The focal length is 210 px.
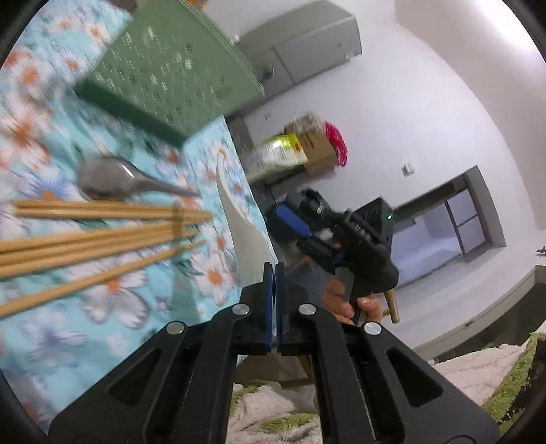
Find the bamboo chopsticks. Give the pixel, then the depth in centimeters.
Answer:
(102, 236), 11.2 centimeters

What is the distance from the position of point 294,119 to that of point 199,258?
5.750 ft

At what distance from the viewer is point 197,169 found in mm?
266

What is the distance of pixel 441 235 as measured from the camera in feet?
7.13

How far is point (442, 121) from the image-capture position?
4.679 ft

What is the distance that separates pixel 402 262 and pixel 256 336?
294.3 centimetres

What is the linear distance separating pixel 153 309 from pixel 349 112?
221.4 centimetres

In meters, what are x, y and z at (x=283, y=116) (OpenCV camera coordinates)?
(0.104, -1.105, 2.126)

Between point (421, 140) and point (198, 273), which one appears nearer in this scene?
point (198, 273)

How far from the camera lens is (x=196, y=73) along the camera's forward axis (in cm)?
16.8

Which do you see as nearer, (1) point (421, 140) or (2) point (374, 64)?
(1) point (421, 140)

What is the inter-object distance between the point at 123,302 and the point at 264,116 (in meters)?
2.43

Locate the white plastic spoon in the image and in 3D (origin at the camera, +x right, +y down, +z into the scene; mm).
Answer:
(239, 219), at (-26, 1, 153)

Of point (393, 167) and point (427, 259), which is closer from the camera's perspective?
point (393, 167)

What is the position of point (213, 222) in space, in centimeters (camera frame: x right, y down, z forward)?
(-7.6, 0.6, 25.5)

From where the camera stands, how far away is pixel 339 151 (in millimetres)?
1647

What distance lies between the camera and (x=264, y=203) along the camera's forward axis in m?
1.81

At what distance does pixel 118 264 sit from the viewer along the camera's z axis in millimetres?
118

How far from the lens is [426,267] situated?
225.3cm

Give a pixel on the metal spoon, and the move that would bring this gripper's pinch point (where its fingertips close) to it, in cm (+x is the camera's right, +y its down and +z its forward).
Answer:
[113, 178], offset (-12.7, -6.6, -0.3)

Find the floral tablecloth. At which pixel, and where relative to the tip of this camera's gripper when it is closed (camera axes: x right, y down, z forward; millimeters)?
[113,301], offset (-108, 21, -29)
